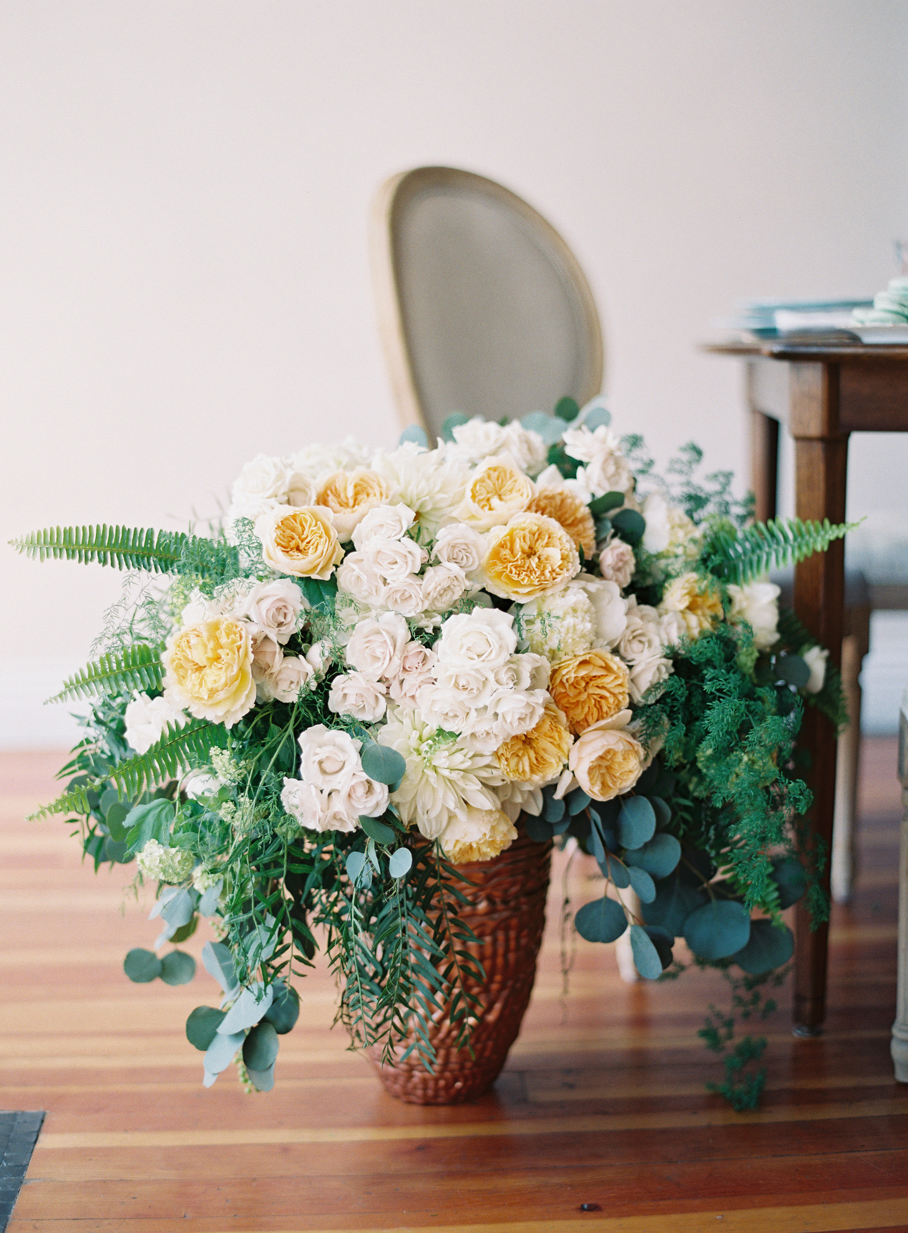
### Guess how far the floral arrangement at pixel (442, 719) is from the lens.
147.2cm

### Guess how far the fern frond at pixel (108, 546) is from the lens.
152.8cm

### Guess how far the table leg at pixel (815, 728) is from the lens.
178.9cm

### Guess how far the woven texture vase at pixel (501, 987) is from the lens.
164.9cm

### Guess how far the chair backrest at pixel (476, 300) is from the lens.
224.1cm

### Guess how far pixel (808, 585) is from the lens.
178.7cm

